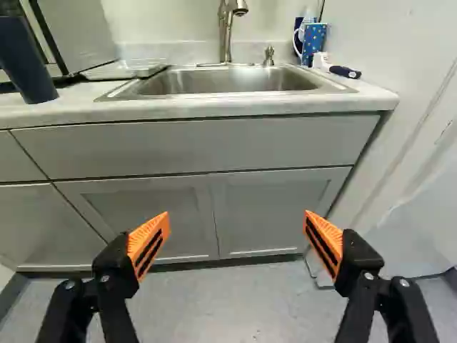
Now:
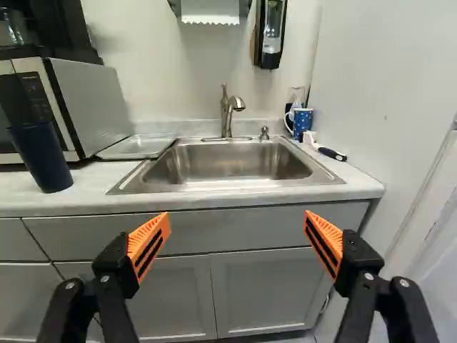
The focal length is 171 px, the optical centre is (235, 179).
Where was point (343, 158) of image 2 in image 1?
[357, 74]
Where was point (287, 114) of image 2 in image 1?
[296, 32]
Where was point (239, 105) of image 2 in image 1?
[240, 6]
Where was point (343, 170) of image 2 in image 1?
[355, 84]
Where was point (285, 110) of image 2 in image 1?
[294, 27]
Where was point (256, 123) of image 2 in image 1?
[259, 47]
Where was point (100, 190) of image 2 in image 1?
[87, 99]
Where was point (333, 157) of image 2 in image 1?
[346, 75]
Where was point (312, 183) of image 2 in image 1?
[320, 93]
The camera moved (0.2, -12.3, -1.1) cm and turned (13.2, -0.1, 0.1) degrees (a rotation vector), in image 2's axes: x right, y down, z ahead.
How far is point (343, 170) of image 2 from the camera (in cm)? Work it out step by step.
In image 1: (355, 84)
Lens distortion: small
With the camera's turn undone = (355, 84) rotated by (-13.2, 0.1, -0.1) degrees = (344, 130)
Shift in y = 130 - 170 = -40 px
Pixels from centre = 130 - 179 = -49 px
Depth = (focal length * move down - pixels from centre * move ahead) / shift = (171 * (-12.3) - (-49) * (-1.1)) / (-40) = (-2103.3 - 53.9) / (-40) = -2157.2 / (-40) = 53.9 cm
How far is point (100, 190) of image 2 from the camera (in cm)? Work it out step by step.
In image 1: (87, 99)
Lens distortion: small
With the camera's turn undone = (87, 99) rotated by (-13.2, 0.1, -0.1) degrees = (98, 143)
Shift in y = 143 - 190 = -47 px
Pixels from centre = 143 - 179 = -36 px
Depth = (focal length * move down - pixels from centre * move ahead) / shift = (171 * (-12.3) - (-36) * (-1.1)) / (-47) = (-2103.3 - 39.6) / (-47) = -2142.9 / (-47) = 45.6 cm
